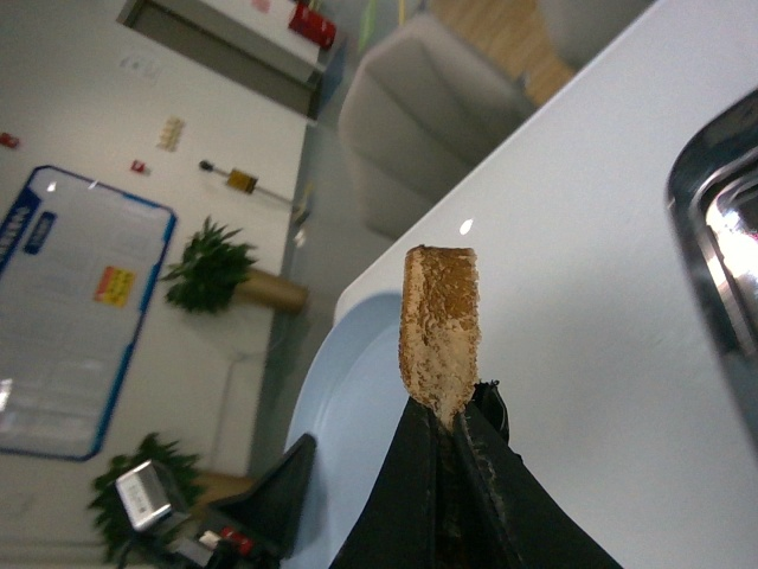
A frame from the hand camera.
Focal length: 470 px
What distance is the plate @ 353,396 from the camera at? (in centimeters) 32.4 centimeters
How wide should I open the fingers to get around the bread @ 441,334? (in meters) 0.016 meters
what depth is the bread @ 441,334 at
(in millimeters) 96 millimeters
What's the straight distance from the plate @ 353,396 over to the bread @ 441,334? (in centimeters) 23.8 centimeters
